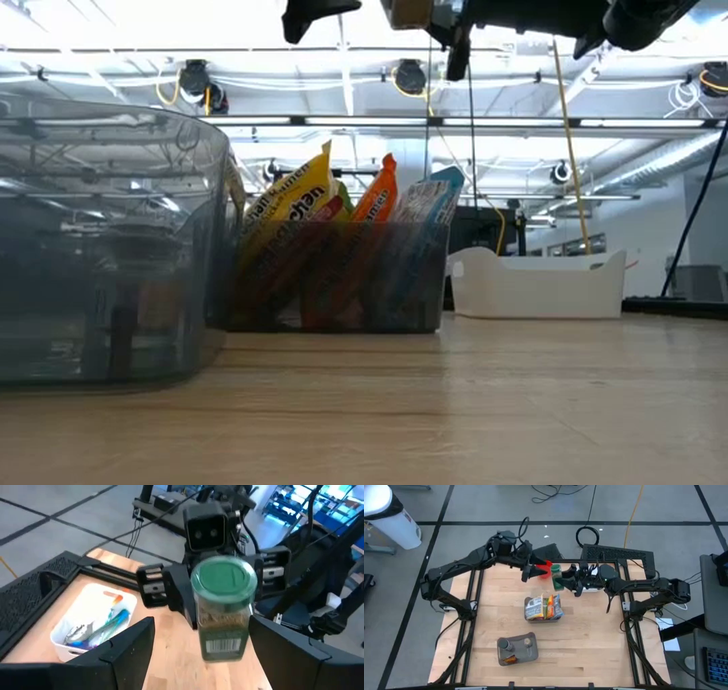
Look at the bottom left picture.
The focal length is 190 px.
Sideways move to line up with the green lid at (223, 577), please. Measure in m.
0.017 right

From the wrist camera's point of view, how high or low is the green lid at (223, 577) relative to the gripper's aim? Measure in m.
0.019 up

Is the gripper going to be short of the green lid at (223, 577) even after moving 0.015 m in the direction it points?
Yep.

